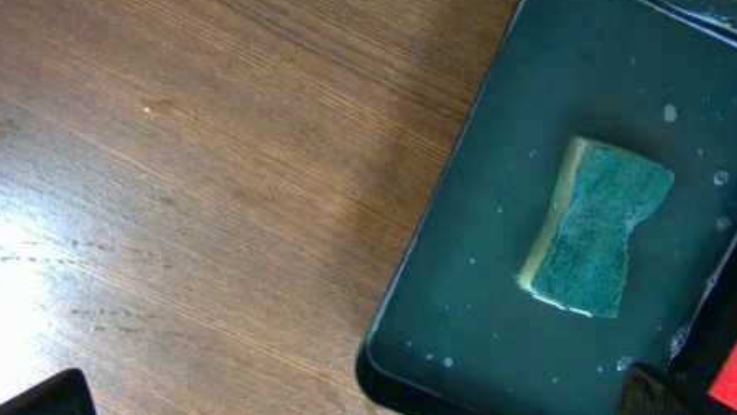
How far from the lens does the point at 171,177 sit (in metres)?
0.33

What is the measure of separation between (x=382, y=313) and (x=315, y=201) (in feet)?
0.26

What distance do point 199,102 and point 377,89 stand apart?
107 millimetres

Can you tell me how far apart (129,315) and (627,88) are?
0.33 meters

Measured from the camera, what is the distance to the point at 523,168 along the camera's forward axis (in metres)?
0.32

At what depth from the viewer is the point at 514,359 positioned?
332 mm

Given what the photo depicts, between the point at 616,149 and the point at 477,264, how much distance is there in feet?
0.33

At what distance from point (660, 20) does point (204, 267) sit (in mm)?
306

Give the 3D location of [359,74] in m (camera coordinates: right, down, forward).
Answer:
(-0.005, -0.078, 0.315)

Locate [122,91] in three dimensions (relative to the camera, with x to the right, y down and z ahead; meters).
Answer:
(-0.148, -0.070, 0.318)

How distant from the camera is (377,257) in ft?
1.08

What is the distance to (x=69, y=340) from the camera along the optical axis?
34.0 cm

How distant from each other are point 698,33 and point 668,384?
29.1 centimetres

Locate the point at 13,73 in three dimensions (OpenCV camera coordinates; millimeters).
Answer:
(-215, -81, 317)

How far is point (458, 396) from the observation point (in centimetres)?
33.6

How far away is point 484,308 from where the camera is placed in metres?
0.33

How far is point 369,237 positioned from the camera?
0.33 meters

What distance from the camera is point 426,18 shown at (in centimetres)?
31.1
